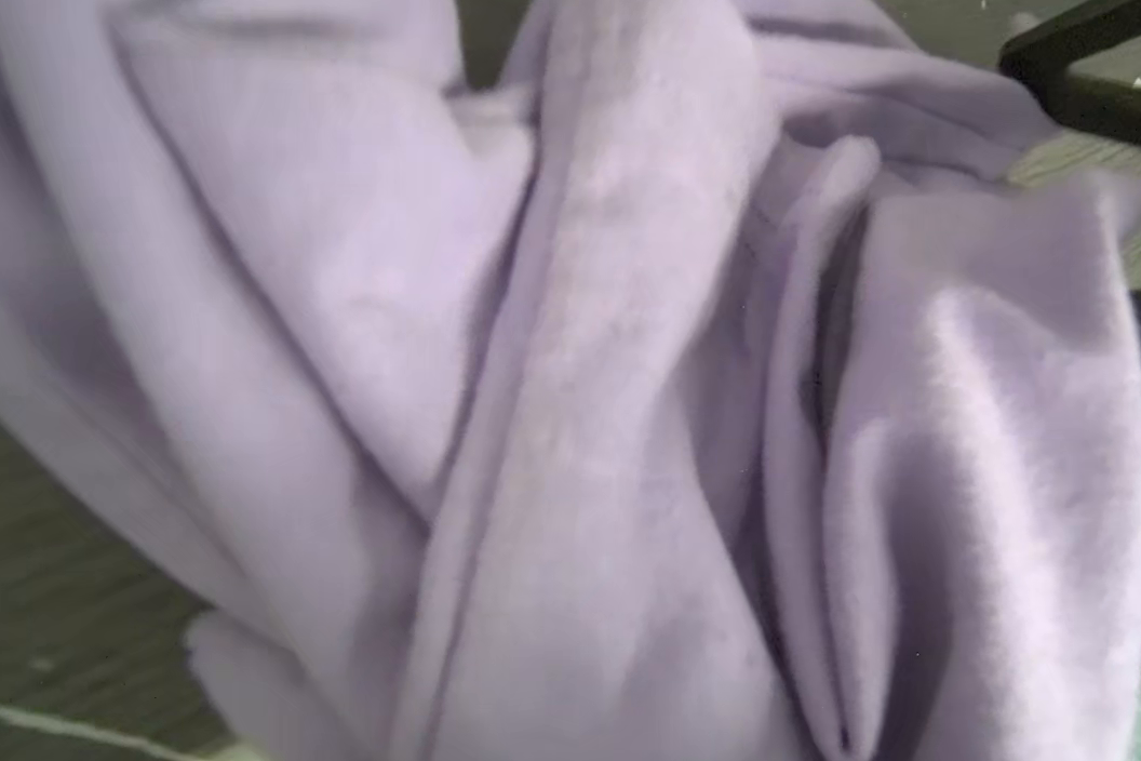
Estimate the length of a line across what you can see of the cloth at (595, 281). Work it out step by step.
Physical size ≈ 15.9 cm
Edge pixels: (173, 577), (923, 52)
Size in pixels = √((923 - 173)² + (577 - 52)²) = 915 px
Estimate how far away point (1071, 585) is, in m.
0.084
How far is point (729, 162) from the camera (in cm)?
9.8
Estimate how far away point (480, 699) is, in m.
0.078
